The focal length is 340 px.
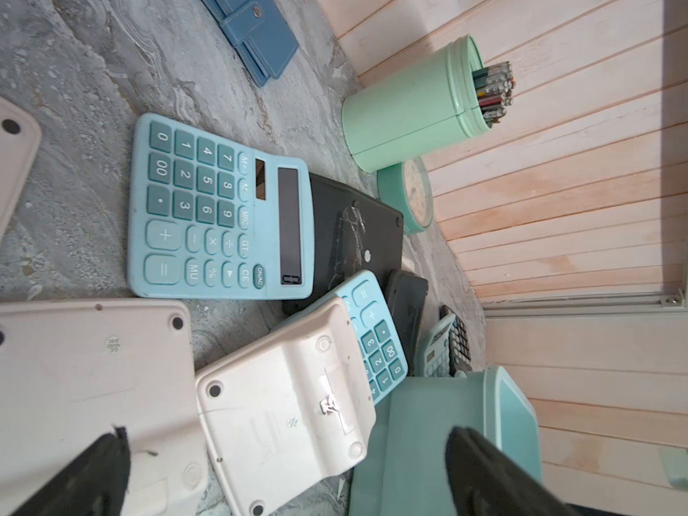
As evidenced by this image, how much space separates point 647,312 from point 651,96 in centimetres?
47.9

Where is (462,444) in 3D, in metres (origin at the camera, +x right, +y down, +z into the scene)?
(0.028, 0.044, 0.092)

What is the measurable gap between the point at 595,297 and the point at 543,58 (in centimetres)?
57.8

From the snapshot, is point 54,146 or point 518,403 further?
point 518,403

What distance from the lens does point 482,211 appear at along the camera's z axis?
0.741 m

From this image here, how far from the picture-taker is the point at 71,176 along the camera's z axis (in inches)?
6.81

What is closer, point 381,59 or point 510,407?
point 510,407

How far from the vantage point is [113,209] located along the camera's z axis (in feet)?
0.626

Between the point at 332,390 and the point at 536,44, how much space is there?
19.96 inches

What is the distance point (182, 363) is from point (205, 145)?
14.4cm

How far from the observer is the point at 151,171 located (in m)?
0.200

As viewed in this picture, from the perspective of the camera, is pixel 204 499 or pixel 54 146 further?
pixel 204 499

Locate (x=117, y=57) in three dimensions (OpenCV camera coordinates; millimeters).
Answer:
(-153, -127, 202)

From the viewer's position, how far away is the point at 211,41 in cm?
27.4

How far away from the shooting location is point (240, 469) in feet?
0.755

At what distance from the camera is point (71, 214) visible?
0.561 ft

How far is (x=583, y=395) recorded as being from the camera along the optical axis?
0.814 m
